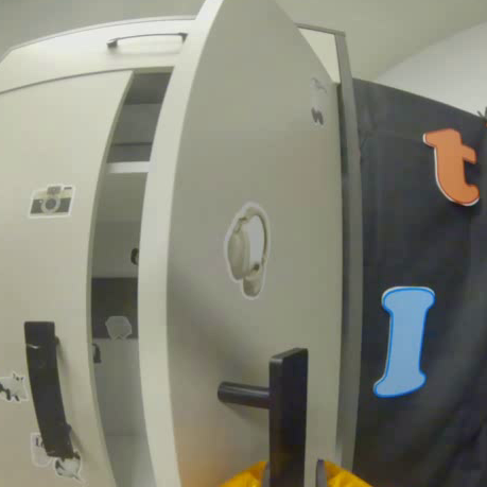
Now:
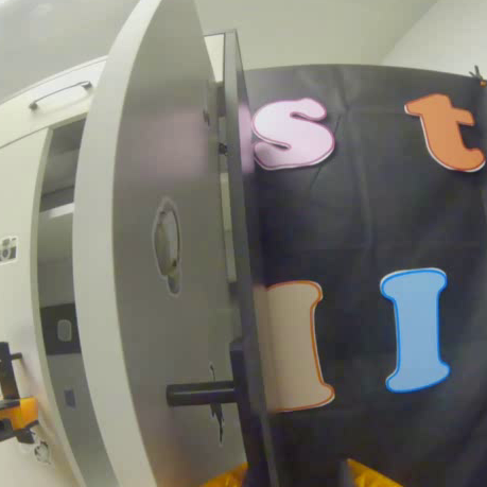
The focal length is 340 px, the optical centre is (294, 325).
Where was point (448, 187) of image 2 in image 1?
[445, 216]
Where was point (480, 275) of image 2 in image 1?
[459, 298]
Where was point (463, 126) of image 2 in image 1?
[466, 163]
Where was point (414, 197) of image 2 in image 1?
[418, 221]
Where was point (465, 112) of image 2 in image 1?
[470, 150]
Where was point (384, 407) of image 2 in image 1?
[369, 411]
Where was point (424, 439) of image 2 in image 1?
[397, 442]
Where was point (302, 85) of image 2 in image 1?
hidden
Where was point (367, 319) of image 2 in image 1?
[364, 328]
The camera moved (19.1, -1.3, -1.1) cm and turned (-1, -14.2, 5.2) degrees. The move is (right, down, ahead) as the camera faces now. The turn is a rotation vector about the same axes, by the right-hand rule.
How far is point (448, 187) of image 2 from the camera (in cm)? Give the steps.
In image 1: (445, 216)
Lens distortion: too large to triangulate
Depth ≈ 68.8 cm
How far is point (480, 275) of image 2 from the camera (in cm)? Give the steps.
In image 1: (459, 298)
Lens distortion: too large to triangulate
Depth ≈ 73.2 cm
